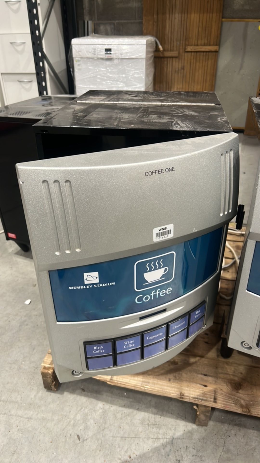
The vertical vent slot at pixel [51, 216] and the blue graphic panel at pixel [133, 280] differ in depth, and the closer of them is the vertical vent slot.
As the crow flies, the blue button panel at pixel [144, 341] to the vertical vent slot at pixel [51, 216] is 44.9 cm.
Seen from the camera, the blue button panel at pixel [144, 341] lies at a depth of 116.8 cm.
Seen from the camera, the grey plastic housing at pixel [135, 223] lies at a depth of 97.6 cm.
